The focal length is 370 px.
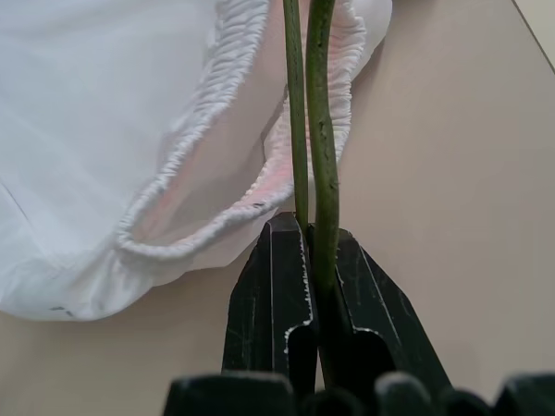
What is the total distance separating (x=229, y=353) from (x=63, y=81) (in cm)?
19.9

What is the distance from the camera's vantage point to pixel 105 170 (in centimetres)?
18.5

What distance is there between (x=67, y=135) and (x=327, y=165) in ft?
0.56

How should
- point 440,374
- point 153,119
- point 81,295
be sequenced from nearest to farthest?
point 440,374 < point 81,295 < point 153,119

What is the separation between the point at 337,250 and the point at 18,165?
174mm

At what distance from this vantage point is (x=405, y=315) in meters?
0.06

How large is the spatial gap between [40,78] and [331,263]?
0.669ft

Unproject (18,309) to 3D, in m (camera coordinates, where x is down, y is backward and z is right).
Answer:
(0.034, -0.122, -0.087)

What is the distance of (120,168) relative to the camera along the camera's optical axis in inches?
7.34

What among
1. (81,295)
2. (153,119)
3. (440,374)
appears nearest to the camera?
(440,374)

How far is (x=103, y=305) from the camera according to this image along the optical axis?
0.12m

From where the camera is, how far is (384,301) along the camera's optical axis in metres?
0.06

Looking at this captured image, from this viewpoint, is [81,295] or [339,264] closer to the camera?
[339,264]

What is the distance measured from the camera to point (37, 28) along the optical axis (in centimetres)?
20.3

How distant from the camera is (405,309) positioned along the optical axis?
0.06 meters

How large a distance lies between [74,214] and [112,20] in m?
0.12

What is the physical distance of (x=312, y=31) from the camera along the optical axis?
6.3 centimetres

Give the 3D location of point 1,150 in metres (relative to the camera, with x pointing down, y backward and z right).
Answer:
(-0.028, -0.175, -0.134)

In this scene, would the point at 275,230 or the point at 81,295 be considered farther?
the point at 81,295

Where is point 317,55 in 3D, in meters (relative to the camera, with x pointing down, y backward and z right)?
(-0.027, -0.064, 0.007)

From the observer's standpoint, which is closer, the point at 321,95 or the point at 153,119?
the point at 321,95

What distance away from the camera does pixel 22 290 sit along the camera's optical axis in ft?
0.40

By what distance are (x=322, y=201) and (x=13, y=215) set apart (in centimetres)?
15.9
